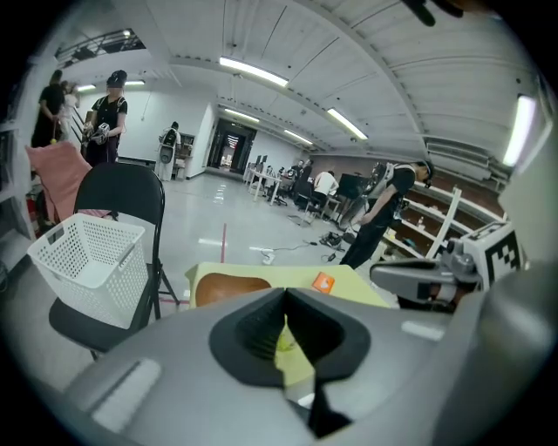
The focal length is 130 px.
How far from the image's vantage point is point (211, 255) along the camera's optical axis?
1137mm

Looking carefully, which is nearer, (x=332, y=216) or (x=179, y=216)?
(x=179, y=216)

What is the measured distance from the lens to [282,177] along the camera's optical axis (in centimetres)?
391.2

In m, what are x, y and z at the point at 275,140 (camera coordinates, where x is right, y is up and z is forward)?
(-0.307, 3.086, 4.438)

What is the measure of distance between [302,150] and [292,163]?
2.315 feet

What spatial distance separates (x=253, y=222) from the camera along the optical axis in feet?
7.04

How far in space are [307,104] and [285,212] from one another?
8.921ft

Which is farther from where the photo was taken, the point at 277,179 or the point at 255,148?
the point at 255,148

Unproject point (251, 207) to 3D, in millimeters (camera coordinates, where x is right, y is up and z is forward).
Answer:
(-695, 333, 2817)

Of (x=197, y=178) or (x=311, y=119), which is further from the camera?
(x=197, y=178)

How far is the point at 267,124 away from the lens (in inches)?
162.53

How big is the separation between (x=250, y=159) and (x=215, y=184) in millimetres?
1666

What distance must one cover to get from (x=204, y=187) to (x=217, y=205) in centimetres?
122.0

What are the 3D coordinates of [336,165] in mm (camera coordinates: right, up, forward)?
(2068, 2276, 4707)

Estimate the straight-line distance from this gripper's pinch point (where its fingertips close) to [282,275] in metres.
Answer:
0.55

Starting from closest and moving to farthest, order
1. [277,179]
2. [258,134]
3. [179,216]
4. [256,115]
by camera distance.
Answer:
[179,216], [277,179], [256,115], [258,134]

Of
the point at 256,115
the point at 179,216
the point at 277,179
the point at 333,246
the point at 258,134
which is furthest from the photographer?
the point at 258,134

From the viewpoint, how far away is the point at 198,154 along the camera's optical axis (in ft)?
11.21

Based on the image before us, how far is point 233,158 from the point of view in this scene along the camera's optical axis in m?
4.51

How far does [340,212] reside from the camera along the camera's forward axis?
13.344 feet

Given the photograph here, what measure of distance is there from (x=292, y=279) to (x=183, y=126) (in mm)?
4427

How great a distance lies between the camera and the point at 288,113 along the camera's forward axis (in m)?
3.41

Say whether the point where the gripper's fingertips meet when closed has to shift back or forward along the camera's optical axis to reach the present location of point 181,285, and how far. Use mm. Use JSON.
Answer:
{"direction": "forward", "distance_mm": 635}

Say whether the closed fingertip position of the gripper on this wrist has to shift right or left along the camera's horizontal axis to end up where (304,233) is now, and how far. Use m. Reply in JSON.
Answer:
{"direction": "right", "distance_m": 0.398}

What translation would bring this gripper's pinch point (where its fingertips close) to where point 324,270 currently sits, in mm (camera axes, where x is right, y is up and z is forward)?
(251, -245, 666)

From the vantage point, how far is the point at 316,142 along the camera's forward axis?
461.1 cm

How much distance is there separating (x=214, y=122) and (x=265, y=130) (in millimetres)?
1958
